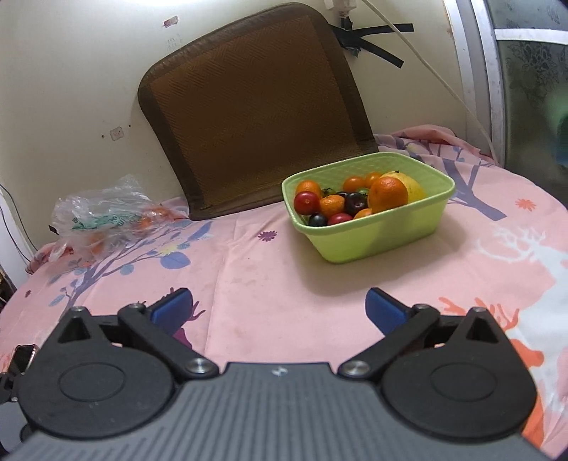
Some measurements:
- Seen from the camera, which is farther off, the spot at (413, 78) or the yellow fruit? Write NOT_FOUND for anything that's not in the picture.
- the spot at (413, 78)
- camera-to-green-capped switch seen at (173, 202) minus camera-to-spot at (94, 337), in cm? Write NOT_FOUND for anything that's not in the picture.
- NOT_FOUND
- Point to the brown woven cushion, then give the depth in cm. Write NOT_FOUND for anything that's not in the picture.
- (256, 106), 44.0cm
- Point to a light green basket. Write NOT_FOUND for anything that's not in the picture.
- (398, 234)
